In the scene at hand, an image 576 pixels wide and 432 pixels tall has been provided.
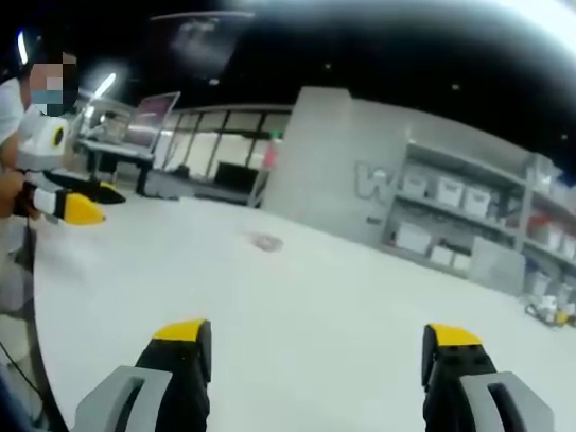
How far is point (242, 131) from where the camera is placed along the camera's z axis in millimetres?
4228

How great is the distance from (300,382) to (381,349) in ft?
0.370

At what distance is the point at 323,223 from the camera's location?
2876 mm

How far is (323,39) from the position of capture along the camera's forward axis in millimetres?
1981

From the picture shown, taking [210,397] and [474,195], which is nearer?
[210,397]

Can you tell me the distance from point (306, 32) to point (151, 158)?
2364 mm

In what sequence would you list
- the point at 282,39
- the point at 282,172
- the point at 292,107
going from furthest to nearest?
the point at 292,107
the point at 282,172
the point at 282,39

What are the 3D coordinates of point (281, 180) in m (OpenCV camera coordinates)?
(-0.090, -0.483, 3.092)

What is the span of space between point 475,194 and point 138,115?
2.597m

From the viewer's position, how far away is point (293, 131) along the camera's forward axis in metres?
3.070

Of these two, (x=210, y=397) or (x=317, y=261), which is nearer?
(x=210, y=397)

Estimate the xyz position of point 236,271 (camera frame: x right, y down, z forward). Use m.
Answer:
(-0.078, 0.081, 0.323)

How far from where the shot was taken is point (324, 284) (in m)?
0.374

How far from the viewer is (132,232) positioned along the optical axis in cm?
30.9

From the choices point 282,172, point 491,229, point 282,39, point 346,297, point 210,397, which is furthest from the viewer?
point 282,172

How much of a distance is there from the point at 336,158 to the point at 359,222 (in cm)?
89.0

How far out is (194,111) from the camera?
15.475ft

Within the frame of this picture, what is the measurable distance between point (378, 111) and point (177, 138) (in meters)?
4.594

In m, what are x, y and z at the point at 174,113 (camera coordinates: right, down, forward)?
(-3.074, -2.721, 5.000)

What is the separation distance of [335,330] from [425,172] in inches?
106.95

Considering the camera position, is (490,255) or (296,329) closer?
(296,329)

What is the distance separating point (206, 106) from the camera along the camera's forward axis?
169.83 inches

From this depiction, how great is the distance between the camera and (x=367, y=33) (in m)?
1.608
